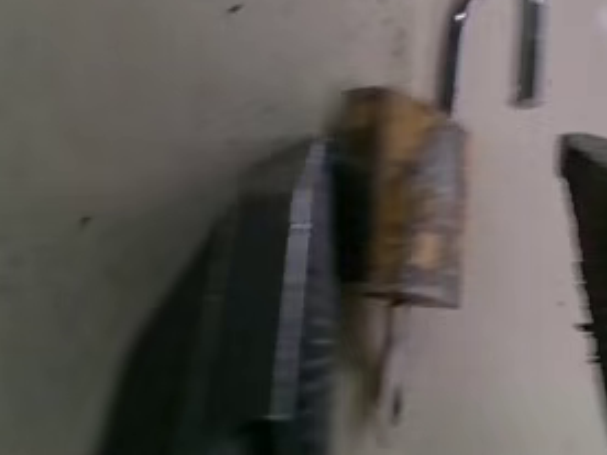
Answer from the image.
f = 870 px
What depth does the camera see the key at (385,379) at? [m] Approximately 0.113 m.
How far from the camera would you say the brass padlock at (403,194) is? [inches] 3.8 in, roughly.
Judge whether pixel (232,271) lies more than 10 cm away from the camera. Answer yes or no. No
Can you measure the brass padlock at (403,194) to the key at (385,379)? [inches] About 1.1 in, straight-line.
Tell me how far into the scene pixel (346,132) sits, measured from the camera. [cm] I'd estimate 10.0 cm.
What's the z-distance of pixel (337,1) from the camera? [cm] Somewhere near 11.2 cm.
